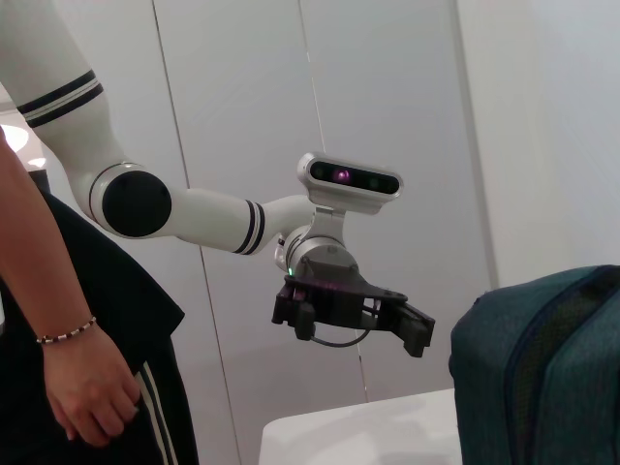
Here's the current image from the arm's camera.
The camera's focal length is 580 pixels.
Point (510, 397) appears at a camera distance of 326 millimeters.
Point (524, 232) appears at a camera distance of 1223 millimeters.
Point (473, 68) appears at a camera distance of 1333 millimeters.
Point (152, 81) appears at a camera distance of 1547 millimeters.
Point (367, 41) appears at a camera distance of 1431 millimeters.
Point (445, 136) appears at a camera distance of 1422 millimeters.
